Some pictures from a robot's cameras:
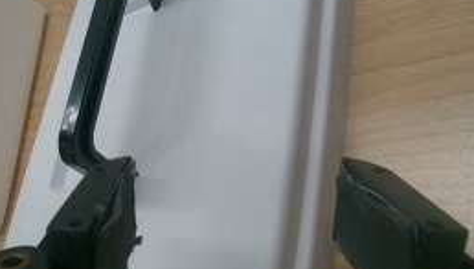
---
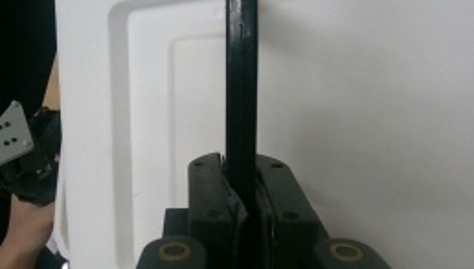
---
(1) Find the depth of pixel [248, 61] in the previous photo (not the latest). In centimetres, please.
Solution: 15.6 centimeters
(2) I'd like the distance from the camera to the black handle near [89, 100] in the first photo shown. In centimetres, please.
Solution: 14.5 centimeters
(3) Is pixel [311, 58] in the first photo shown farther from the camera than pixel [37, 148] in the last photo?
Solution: no
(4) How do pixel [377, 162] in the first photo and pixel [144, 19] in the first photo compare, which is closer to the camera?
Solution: pixel [377, 162] in the first photo
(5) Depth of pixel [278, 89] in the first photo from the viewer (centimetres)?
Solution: 14.4 centimeters
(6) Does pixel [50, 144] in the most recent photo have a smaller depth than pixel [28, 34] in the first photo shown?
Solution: no
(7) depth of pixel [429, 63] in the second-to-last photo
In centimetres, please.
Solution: 14.7 centimeters
